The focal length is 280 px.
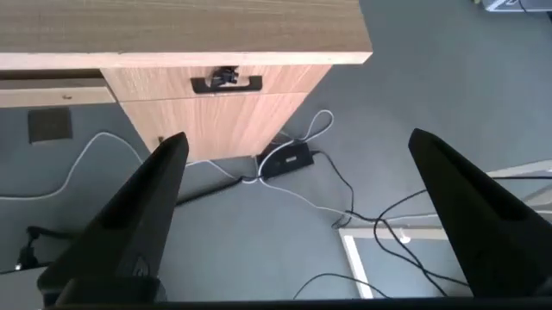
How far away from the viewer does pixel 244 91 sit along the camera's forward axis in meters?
0.478

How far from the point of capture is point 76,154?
924mm

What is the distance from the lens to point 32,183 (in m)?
0.875

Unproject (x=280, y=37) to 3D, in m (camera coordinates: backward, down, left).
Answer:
(-0.375, -0.157, -0.008)

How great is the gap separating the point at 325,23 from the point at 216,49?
16.7 cm

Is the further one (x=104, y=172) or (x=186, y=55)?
(x=104, y=172)

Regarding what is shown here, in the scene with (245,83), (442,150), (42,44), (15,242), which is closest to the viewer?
(442,150)

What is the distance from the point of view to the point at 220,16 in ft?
1.197

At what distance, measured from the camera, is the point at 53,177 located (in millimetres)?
894

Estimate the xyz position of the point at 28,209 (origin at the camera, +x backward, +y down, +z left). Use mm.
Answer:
(-857, 171, 759)

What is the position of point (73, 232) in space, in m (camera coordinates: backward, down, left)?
(-0.867, 0.243, 0.625)

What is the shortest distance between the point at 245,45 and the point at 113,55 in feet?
0.504

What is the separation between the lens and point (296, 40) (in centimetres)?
38.0

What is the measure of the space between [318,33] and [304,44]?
0.032m

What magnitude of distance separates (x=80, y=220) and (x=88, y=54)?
772mm

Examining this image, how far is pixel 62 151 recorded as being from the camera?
3.010 feet

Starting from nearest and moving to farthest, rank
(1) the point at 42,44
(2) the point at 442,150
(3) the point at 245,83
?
(2) the point at 442,150
(1) the point at 42,44
(3) the point at 245,83

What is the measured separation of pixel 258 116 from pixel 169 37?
0.301m

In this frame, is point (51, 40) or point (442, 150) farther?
point (51, 40)

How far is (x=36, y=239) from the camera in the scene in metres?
0.840

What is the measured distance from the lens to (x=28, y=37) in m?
0.298

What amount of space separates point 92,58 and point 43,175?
2.631 ft

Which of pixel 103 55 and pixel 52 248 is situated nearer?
pixel 103 55
